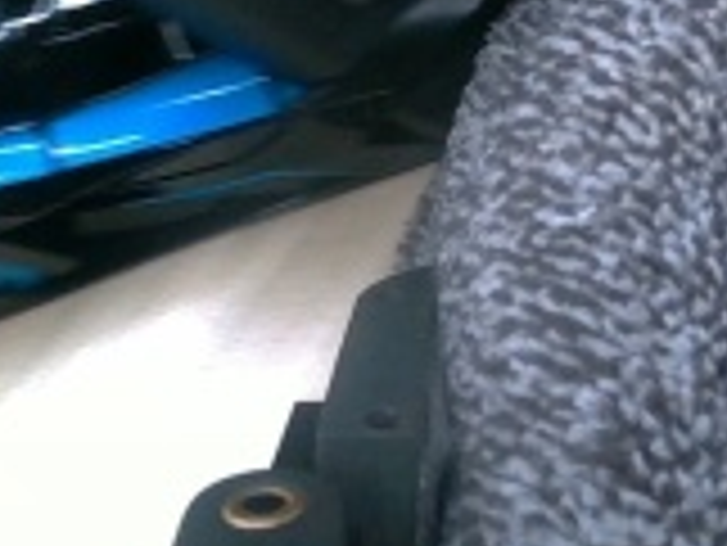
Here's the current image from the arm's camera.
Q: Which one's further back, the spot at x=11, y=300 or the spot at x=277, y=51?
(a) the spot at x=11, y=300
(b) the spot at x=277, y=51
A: a
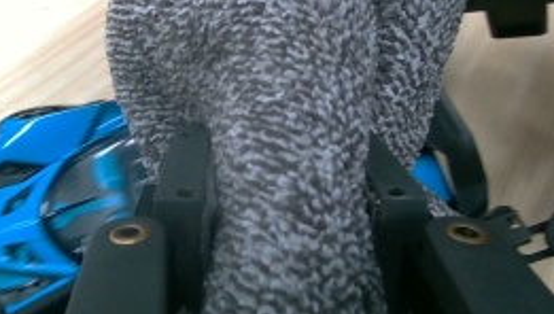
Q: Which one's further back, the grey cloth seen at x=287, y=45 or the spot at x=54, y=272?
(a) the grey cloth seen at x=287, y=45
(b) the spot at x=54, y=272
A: b
